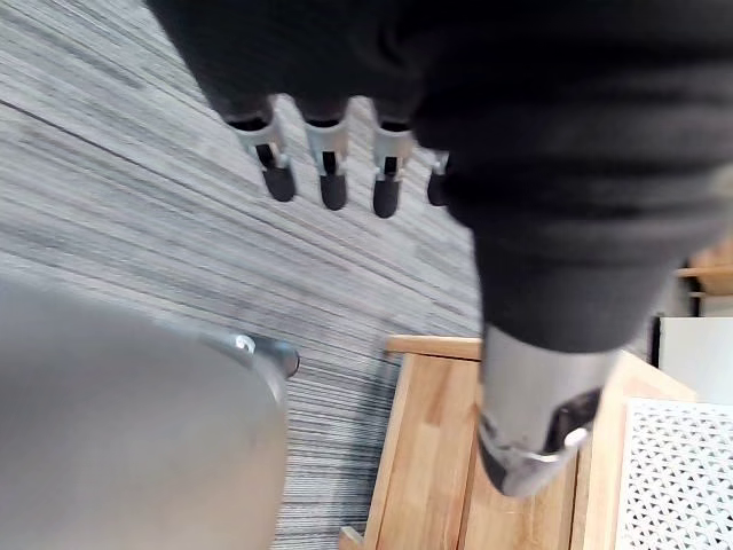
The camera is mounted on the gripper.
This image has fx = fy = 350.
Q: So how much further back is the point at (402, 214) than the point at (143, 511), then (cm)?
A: 63.5 cm
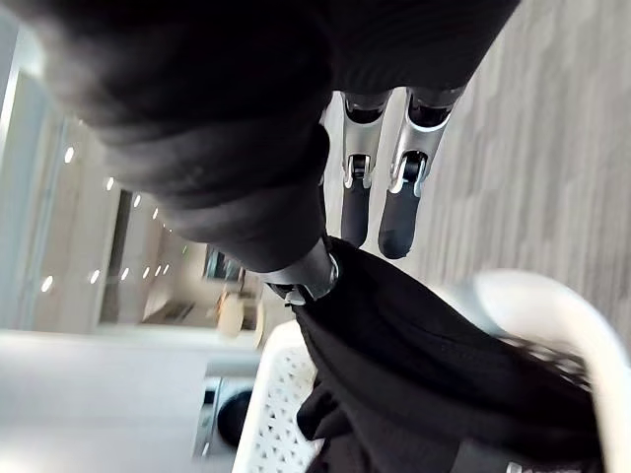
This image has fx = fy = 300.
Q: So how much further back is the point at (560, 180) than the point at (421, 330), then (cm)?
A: 64.1 cm
